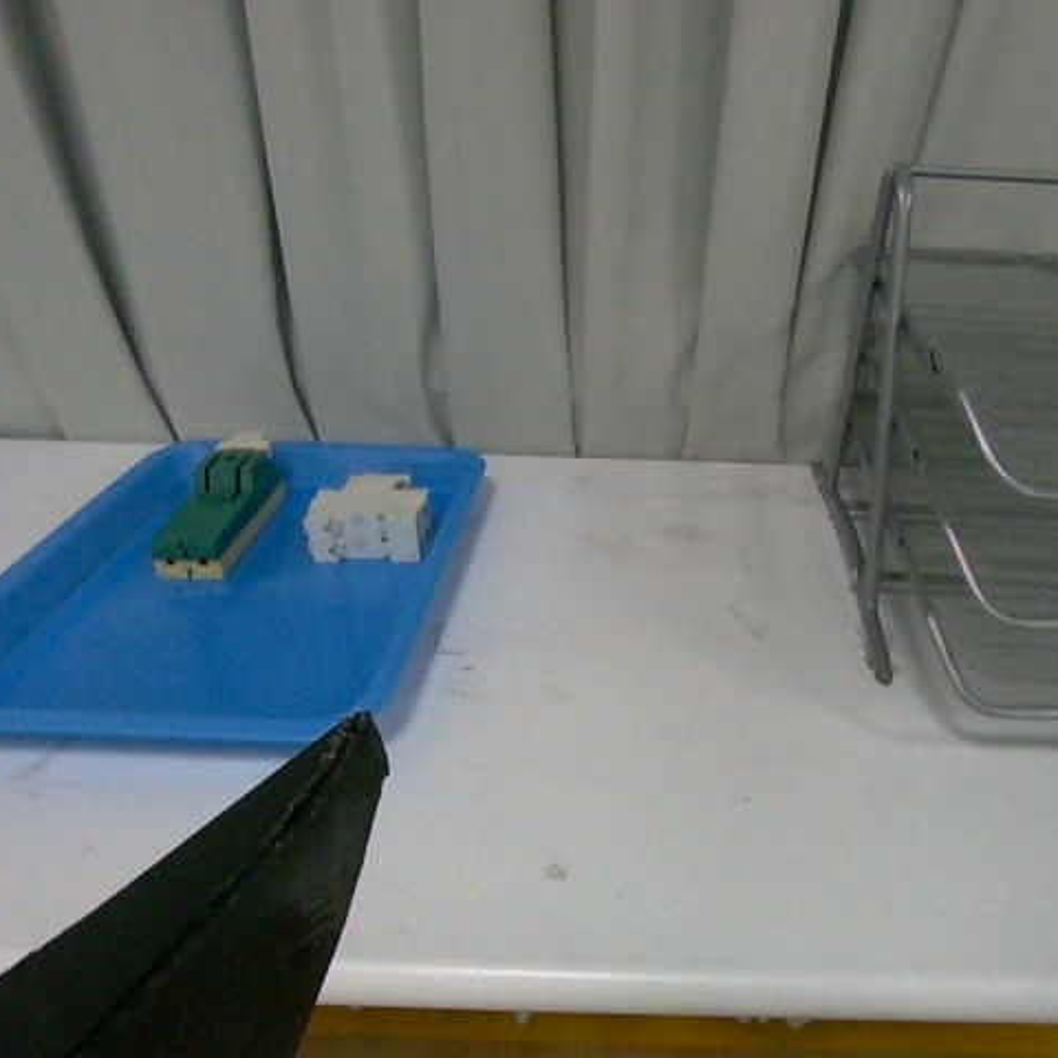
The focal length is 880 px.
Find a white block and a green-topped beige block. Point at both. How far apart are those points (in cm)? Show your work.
White block: pixel (371, 523), depth ≈ 59.5 cm
Green-topped beige block: pixel (217, 514), depth ≈ 60.7 cm
Gap across the image ≈ 11.2 cm
Depth gap = 60.7 - 59.5 = 1.2 cm
Straight-line distance = sqrt(gap across the image^2 + depth gap^2) = sqrt(11.2^2 + 1.2^2) = 11.3 cm
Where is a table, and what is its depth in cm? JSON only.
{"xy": [646, 730], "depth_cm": 47.6}
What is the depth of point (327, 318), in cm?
67.7
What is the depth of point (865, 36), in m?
0.563
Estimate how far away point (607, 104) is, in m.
0.584
